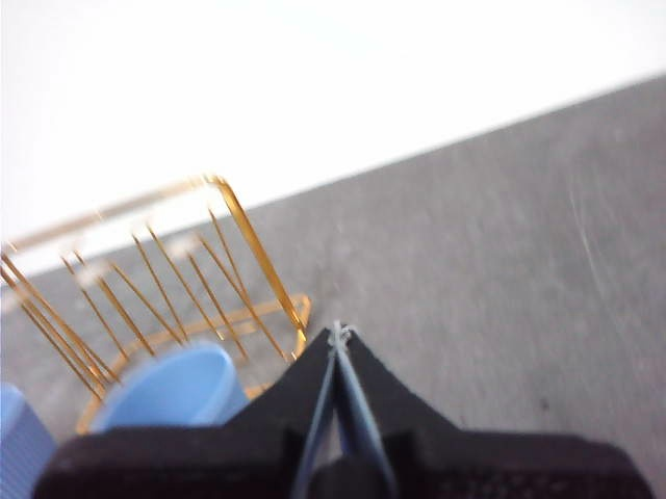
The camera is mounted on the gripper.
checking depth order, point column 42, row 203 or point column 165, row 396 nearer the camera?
point column 165, row 396
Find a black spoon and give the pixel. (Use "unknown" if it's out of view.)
unknown
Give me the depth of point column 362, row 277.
50.7 centimeters
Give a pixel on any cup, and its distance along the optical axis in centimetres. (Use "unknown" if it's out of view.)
column 171, row 391, 30.7 centimeters
